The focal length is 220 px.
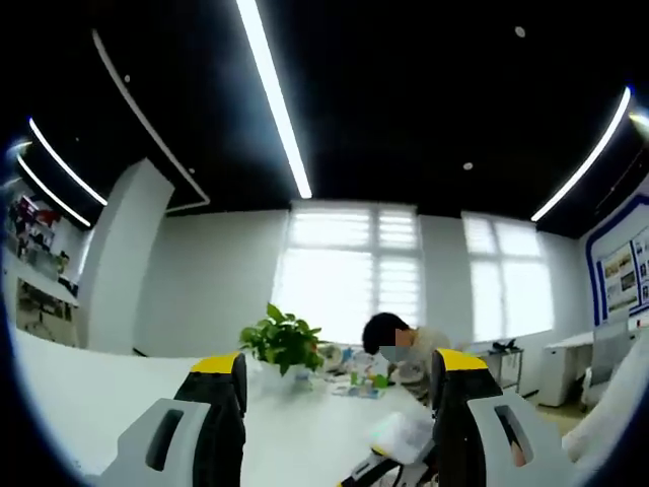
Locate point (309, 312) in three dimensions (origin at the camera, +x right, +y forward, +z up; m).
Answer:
(-0.285, 2.324, -0.625)

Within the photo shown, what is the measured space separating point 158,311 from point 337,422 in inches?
124.34

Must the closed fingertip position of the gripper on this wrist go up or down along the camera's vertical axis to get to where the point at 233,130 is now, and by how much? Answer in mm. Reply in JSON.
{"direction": "up", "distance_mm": 1440}

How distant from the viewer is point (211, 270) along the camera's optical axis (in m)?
2.523

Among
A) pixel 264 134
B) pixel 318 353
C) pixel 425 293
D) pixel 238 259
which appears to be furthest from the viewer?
pixel 238 259

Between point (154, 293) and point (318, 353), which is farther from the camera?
point (154, 293)

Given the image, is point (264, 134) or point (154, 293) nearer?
point (264, 134)

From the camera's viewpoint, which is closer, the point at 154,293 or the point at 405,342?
the point at 405,342

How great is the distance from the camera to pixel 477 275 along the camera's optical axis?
231.1cm

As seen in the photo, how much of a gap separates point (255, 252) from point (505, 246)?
11.512 ft

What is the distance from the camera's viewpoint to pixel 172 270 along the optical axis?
2.543 m

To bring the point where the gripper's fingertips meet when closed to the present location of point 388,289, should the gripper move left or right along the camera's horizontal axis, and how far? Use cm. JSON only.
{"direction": "right", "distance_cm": 61.4}

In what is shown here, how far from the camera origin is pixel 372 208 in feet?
9.249

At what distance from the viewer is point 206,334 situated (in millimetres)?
2179

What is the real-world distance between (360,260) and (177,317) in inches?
101.27

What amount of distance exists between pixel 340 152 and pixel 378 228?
1064 millimetres

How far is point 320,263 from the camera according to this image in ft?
8.381

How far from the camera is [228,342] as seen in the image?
7.039ft

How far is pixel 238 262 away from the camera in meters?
2.556

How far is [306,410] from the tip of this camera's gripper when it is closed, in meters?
0.646

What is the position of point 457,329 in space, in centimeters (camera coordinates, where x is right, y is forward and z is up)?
(141.3, 209.6, -83.7)

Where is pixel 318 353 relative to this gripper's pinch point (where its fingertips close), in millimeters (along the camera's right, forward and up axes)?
(-113, 1276, -628)

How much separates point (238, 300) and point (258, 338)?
1757 mm

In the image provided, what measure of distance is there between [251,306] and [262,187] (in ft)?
5.332

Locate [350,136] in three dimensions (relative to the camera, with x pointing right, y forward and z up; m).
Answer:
(0.161, 2.067, 1.300)

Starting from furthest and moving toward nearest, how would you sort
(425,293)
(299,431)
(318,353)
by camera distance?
1. (425,293)
2. (318,353)
3. (299,431)

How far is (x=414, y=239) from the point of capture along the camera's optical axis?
2614 millimetres
